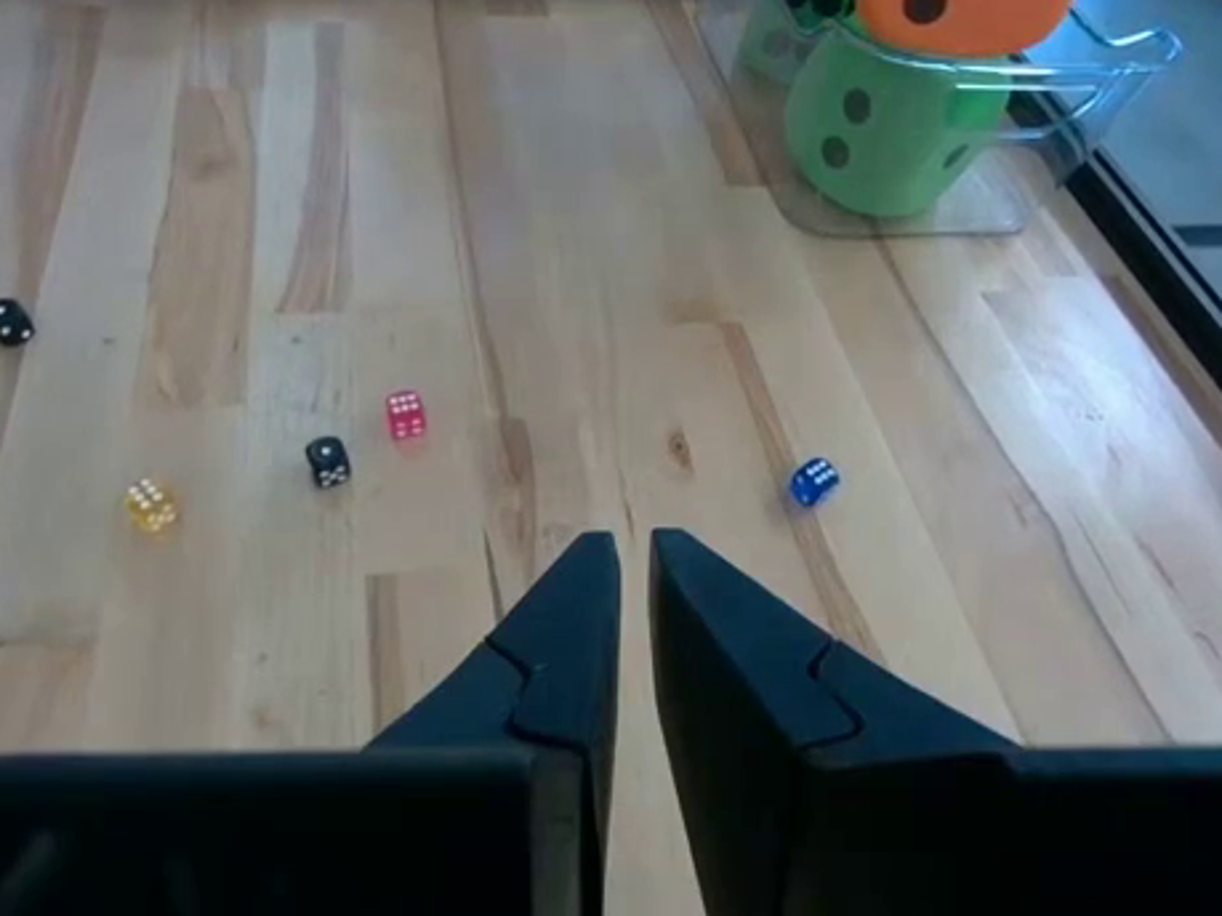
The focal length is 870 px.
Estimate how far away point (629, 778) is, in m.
0.277
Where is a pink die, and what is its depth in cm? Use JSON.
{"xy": [403, 408], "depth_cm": 34.4}
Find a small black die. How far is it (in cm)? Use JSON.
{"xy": [6, 318], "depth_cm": 34.2}
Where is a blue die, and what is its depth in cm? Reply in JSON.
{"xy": [818, 475], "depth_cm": 34.1}
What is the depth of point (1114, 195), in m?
0.474
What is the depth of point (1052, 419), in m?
0.390
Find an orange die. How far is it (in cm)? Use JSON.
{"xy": [949, 6], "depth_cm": 36.5}
